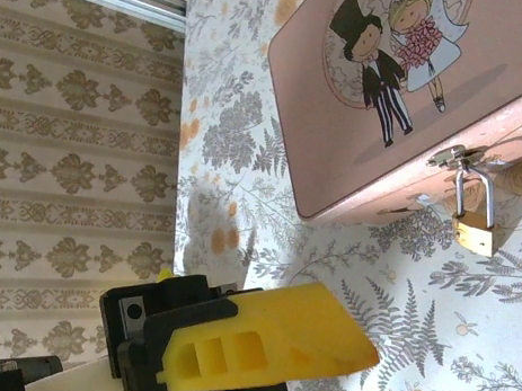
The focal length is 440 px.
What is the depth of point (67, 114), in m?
0.734
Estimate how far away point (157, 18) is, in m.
0.803
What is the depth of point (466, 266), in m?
0.321
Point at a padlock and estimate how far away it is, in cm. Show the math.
Position in the image: (475, 227)
Opposite edges: (455, 212), (494, 211)
Apparent span = sqrt((494 - 455)^2 + (212 - 211)^2) = 39 px
Actual span ≈ 2.6 cm
Depth = focal length * actual span / apparent span = 440 * 2.6 / 39 = 29.3 cm
